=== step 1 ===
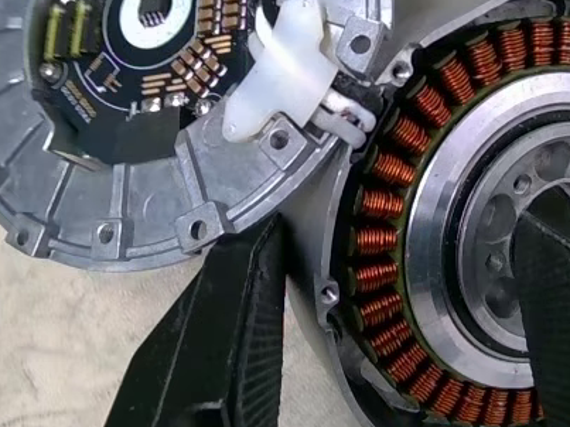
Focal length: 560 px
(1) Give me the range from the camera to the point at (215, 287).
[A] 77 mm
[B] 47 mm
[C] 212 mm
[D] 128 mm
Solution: [A] 77 mm
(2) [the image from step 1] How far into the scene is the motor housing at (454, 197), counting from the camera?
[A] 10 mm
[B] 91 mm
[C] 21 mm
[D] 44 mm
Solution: [B] 91 mm
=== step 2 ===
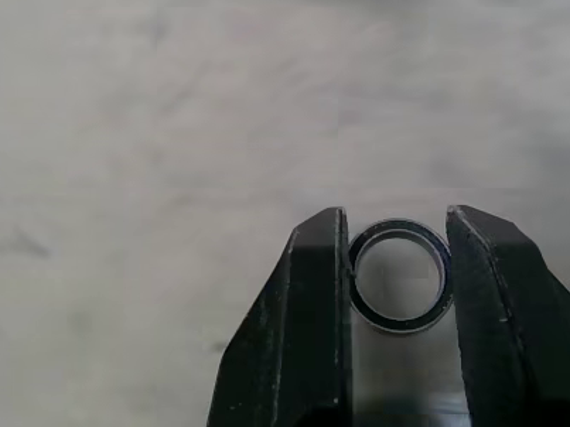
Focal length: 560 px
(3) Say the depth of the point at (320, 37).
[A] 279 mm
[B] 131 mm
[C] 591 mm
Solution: [B] 131 mm
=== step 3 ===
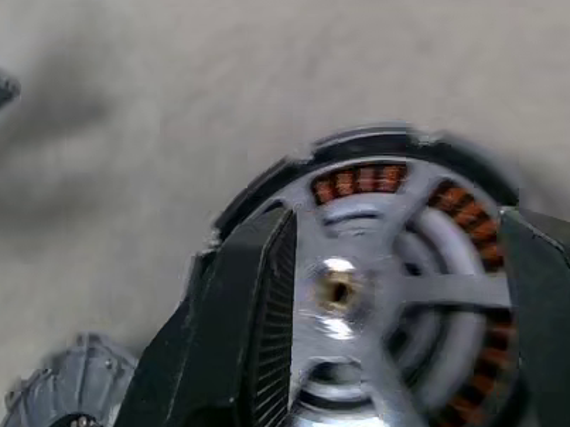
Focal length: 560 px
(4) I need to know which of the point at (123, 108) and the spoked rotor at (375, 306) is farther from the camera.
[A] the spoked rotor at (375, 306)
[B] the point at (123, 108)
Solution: [B] the point at (123, 108)
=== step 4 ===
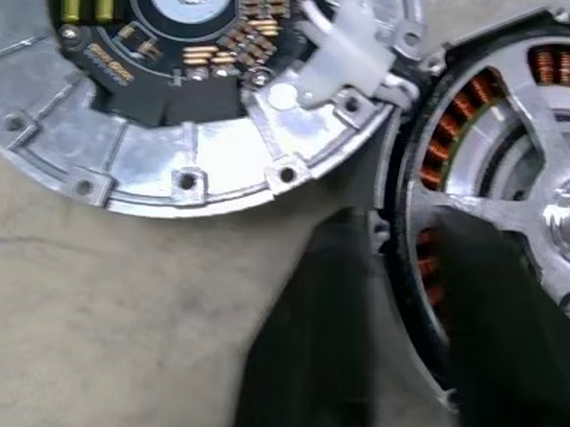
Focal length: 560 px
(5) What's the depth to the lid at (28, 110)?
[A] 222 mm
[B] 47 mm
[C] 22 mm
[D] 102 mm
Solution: [D] 102 mm
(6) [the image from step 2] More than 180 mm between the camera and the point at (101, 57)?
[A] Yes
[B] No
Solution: [B] No
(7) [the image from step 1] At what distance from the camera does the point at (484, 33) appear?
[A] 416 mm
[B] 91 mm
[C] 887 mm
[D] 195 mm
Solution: [B] 91 mm
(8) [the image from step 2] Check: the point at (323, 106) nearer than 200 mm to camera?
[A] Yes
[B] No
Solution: [A] Yes
